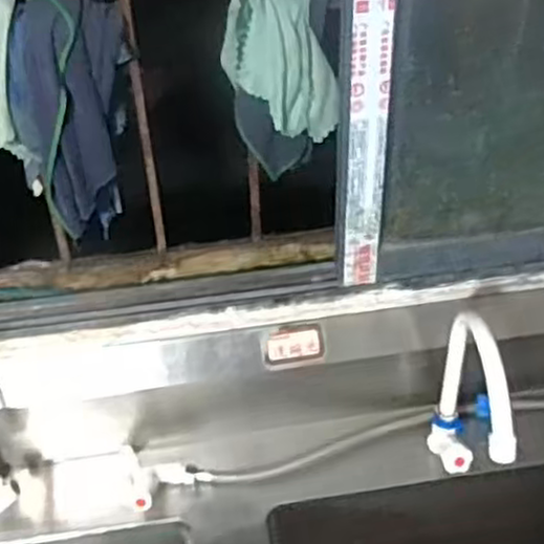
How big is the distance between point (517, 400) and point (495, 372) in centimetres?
35.2

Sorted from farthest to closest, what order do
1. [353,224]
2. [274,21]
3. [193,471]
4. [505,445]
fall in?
[193,471] → [353,224] → [274,21] → [505,445]

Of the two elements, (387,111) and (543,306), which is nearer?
(387,111)

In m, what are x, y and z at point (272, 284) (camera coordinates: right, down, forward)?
(0.000, 0.014, 0.971)

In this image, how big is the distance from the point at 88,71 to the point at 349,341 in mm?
456

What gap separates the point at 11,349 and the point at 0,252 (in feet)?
0.52

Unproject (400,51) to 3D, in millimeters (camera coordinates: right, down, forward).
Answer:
(134, -228, 749)

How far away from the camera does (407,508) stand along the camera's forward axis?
111.8cm

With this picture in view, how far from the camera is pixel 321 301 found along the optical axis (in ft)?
3.09

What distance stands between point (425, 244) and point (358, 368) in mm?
251

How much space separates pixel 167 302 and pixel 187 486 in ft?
0.74

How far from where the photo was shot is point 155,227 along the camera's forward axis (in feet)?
3.24

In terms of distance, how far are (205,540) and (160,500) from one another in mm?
80

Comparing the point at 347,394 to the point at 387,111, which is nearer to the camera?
the point at 387,111

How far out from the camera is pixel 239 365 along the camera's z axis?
0.94 m

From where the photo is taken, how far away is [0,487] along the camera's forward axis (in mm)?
938

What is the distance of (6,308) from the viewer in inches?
38.35

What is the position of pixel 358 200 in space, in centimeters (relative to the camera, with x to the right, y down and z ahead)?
(9.9, -8.3, 85.0)

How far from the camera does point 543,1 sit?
0.74 m

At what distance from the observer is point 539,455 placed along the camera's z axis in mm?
1047

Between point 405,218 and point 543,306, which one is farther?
point 543,306

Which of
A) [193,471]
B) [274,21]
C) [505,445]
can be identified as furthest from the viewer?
[193,471]

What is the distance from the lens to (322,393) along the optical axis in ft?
3.49
